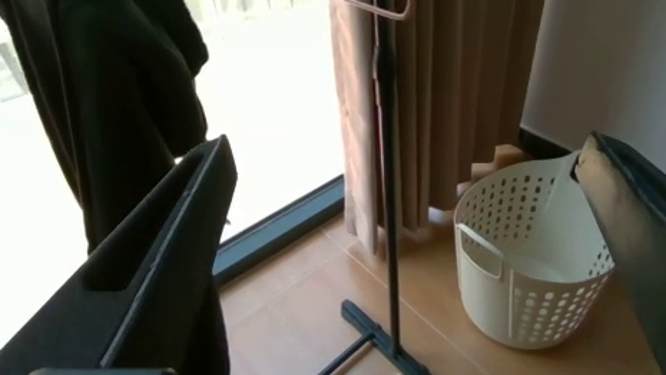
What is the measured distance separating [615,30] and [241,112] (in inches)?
44.72

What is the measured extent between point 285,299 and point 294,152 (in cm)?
44.8

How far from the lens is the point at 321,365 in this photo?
121.1 centimetres

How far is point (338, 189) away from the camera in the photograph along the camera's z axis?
1.591 m

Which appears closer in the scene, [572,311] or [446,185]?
[572,311]

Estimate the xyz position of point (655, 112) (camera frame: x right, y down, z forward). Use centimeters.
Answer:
(97.7, -22.7, 132.7)

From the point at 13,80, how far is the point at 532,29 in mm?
1440

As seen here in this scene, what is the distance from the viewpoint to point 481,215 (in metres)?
1.270

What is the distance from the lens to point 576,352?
1.151 metres

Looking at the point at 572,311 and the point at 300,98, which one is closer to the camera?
the point at 572,311

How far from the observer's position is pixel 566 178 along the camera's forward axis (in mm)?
1205

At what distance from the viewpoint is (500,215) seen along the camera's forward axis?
131.0 centimetres

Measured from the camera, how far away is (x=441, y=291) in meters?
1.340

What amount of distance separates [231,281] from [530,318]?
33.15 inches

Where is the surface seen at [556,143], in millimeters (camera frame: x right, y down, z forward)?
(823, -161, 1656)

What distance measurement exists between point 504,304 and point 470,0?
0.794 metres

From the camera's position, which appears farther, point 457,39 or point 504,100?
point 504,100

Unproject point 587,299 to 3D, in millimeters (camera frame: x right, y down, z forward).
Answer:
(575, 254, 1017)

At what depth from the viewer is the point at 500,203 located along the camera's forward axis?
128.7 centimetres

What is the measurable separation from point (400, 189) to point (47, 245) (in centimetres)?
91.9

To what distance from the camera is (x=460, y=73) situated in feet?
4.463
